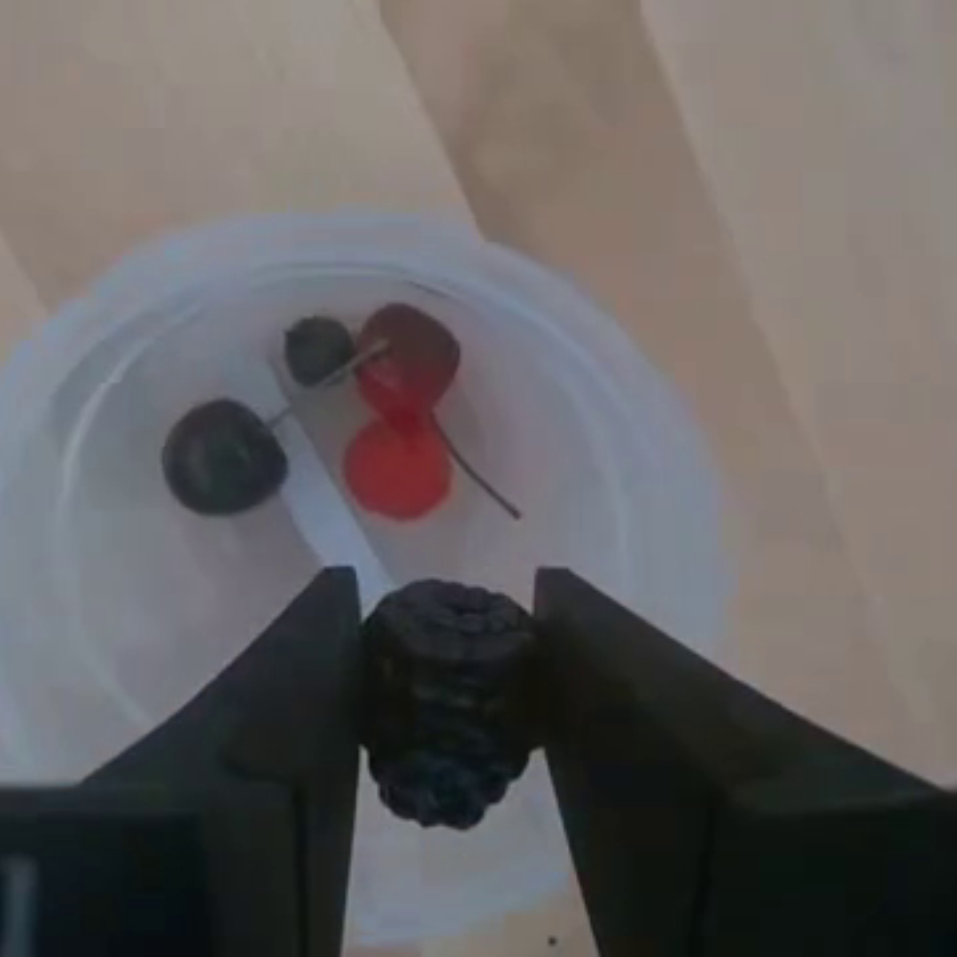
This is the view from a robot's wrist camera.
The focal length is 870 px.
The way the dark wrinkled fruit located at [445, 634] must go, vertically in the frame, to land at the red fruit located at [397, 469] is up.
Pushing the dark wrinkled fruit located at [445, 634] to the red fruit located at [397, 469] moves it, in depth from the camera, farther
